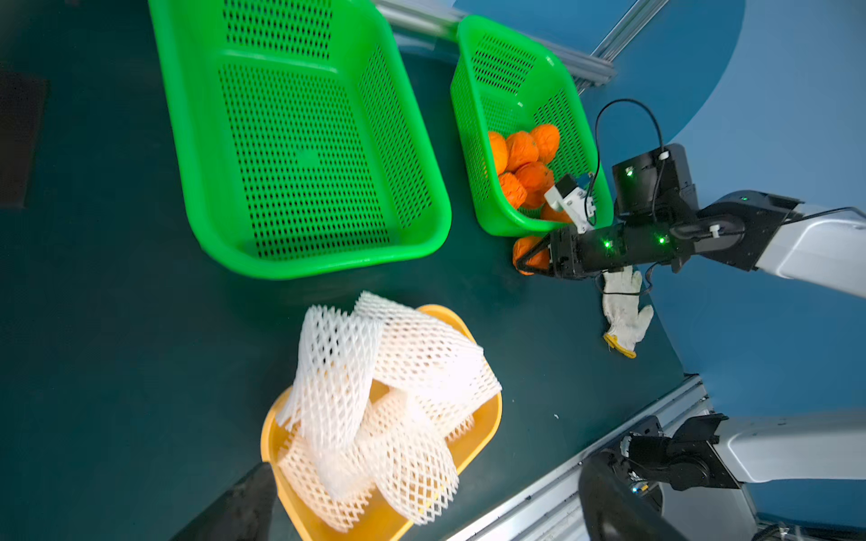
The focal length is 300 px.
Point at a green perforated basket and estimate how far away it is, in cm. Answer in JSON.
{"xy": [311, 177], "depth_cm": 39.6}
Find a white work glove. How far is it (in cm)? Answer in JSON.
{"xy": [629, 323], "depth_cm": 58.6}
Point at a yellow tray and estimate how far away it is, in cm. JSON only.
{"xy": [380, 524], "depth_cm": 28.1}
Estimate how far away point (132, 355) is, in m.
0.281
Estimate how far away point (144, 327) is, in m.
0.289
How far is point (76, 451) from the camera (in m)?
0.251
